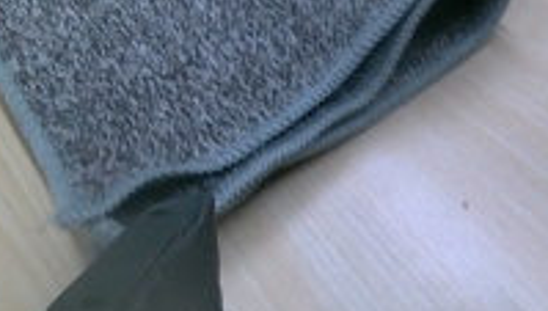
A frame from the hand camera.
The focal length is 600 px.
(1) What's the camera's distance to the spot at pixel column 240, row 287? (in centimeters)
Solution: 15.1 cm.
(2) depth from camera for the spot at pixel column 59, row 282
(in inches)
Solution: 6.5 in.
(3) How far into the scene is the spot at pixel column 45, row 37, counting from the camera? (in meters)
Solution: 0.187 m.
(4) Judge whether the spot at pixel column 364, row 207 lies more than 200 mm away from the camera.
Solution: No.
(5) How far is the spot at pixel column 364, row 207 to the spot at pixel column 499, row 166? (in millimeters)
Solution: 37 mm.
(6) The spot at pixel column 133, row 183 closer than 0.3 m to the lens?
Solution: Yes.
